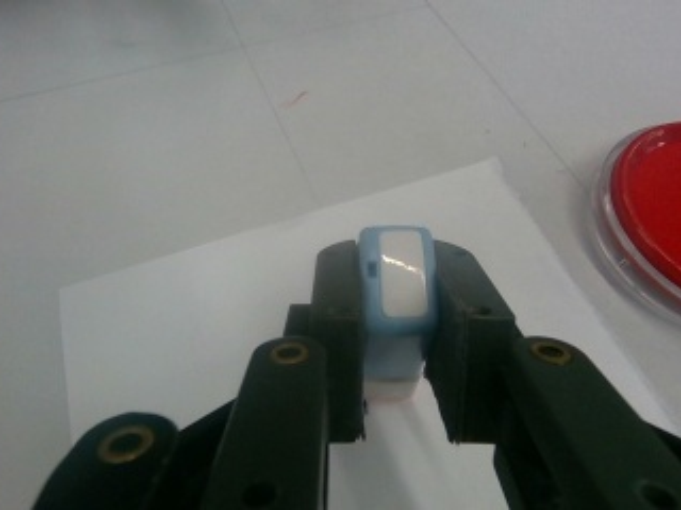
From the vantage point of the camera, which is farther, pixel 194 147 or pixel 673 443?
pixel 194 147

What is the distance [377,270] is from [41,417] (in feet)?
0.333

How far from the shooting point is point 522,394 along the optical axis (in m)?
0.065

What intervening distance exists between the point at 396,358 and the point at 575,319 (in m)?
0.076

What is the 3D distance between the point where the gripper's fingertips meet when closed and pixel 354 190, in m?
0.059

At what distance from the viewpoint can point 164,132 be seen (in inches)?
6.92

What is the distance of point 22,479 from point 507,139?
185 millimetres

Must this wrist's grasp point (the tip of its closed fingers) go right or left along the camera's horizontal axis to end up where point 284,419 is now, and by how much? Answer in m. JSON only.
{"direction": "left", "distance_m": 0.018}

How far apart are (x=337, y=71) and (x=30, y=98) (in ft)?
0.403

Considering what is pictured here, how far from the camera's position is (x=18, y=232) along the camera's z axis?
0.153 meters

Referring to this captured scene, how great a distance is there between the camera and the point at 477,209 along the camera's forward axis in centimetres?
15.9

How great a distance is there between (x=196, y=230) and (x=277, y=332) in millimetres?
46

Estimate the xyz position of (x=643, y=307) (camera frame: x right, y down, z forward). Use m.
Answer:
(0.094, 0.016, 0.141)

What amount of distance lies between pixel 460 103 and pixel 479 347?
139 millimetres

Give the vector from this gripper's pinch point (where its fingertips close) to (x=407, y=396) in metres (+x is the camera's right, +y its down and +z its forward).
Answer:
(0.007, 0.031, 0.011)

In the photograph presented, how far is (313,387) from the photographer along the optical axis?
0.206ft

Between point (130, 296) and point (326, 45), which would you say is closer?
point (130, 296)

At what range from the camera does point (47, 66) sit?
194 mm

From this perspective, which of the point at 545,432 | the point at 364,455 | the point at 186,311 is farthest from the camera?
the point at 186,311

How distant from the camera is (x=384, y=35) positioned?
20.8cm

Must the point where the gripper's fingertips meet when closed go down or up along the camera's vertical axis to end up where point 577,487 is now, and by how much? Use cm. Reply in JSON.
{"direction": "down", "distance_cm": 1.9}

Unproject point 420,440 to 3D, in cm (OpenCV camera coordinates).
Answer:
(2.1, 4.9, 12.1)

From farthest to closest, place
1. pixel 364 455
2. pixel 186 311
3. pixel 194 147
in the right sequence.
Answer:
pixel 194 147 → pixel 186 311 → pixel 364 455

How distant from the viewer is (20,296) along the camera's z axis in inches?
5.56

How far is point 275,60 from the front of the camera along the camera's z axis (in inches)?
7.80

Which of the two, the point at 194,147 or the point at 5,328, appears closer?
the point at 5,328

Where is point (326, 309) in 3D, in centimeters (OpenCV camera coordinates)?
(-0.2, 0.9, 7.7)
